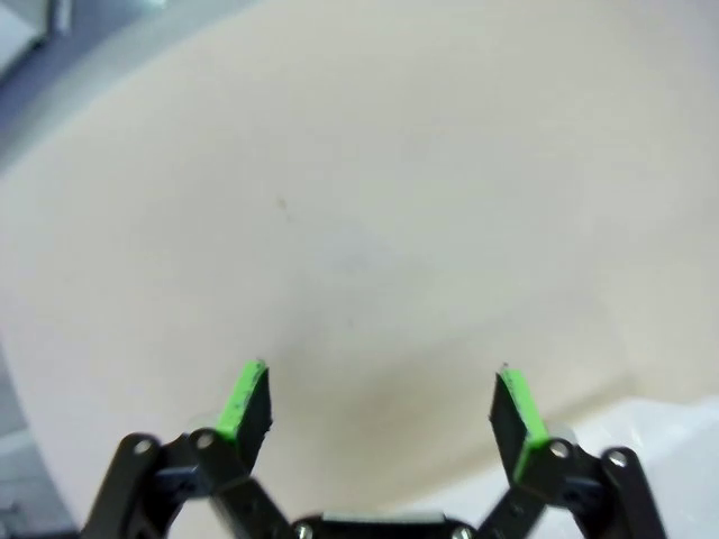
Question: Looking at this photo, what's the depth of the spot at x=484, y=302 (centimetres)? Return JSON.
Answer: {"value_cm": 25.1}

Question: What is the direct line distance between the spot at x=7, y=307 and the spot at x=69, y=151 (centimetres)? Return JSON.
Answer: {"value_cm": 16.8}

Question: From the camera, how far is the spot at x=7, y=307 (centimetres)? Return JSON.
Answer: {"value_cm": 29.4}

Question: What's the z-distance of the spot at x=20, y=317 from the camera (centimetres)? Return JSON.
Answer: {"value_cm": 29.1}

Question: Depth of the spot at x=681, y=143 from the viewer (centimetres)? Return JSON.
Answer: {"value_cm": 23.8}

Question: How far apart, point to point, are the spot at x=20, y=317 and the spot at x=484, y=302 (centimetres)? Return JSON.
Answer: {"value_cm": 40.6}

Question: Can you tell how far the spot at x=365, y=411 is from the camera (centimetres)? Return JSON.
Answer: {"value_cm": 25.7}

